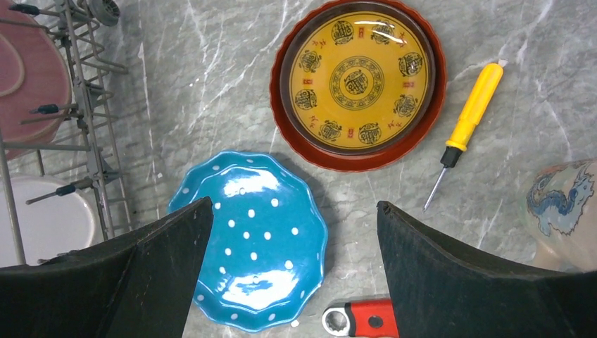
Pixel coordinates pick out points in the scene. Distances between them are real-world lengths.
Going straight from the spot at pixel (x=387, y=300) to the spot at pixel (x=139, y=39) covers 43.6 centimetres.
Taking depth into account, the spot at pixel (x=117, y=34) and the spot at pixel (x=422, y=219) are 45.1 centimetres apart.
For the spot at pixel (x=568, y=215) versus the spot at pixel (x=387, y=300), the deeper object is the spot at pixel (x=387, y=300).
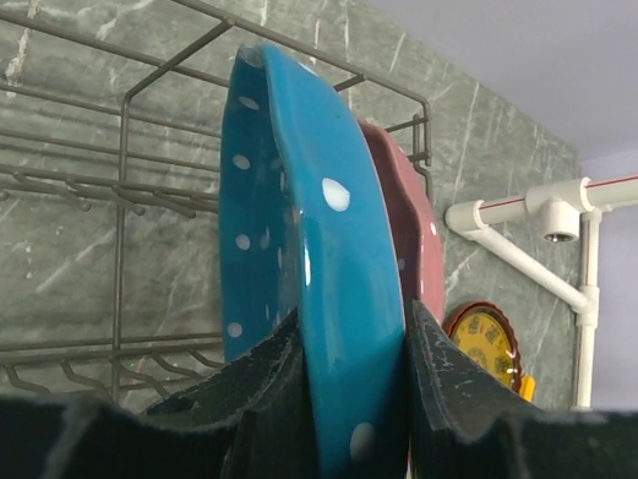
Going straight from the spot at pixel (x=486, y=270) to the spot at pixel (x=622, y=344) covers 33.8 centimetres.
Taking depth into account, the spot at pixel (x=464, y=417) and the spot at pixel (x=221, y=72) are 42.1 centimetres apart.
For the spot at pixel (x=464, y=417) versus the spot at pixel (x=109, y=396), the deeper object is the spot at pixel (x=109, y=396).
